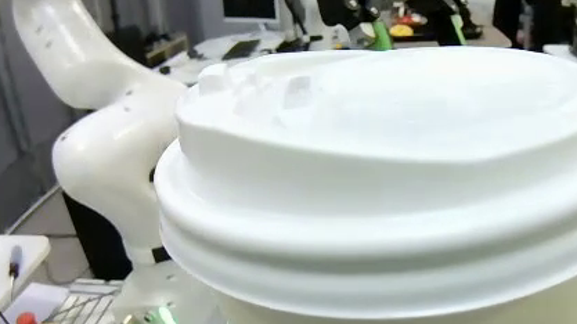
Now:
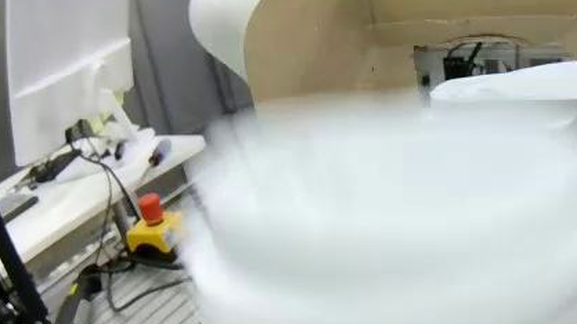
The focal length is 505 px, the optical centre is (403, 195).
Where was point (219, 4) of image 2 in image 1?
[82, 158]
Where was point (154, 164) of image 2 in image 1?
[14, 276]
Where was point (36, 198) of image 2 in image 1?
out of view
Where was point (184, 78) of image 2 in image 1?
out of view
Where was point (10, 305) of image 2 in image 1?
out of view
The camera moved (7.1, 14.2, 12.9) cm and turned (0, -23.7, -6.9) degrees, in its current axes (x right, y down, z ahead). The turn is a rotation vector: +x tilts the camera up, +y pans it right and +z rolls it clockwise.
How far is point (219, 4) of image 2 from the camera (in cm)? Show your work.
Same point in image 1: (82, 158)
Lens distortion: too large to triangulate
Depth by eye ≈ 52.1 cm
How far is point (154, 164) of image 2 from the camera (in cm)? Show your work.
Same point in image 1: (14, 276)
Lens distortion: too large to triangulate
Depth by eye ≈ 85.2 cm
